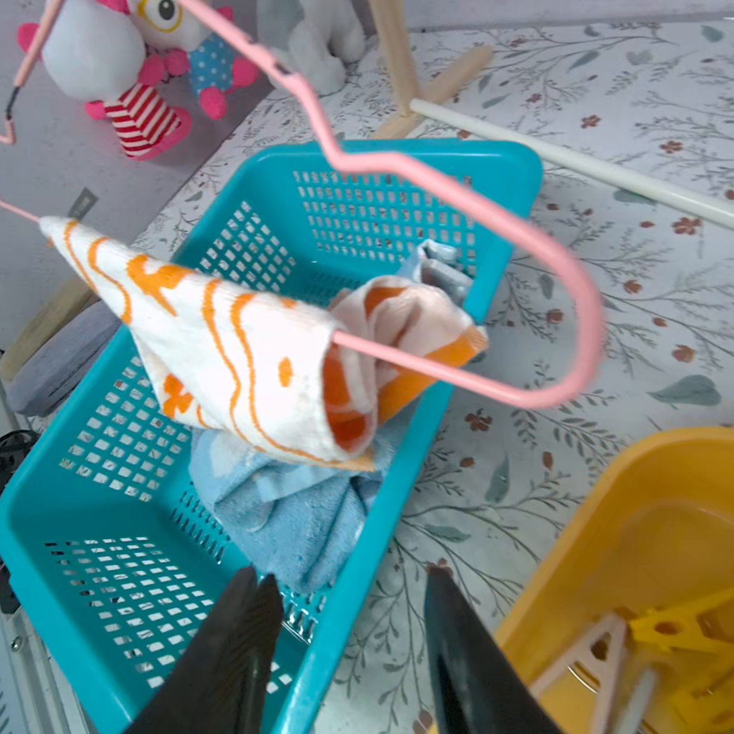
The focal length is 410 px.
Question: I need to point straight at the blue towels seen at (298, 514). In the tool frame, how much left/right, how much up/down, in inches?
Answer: left: 1.1 inches, down: 4.5 inches

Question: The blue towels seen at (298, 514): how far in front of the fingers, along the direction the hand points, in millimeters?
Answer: 132 millimeters

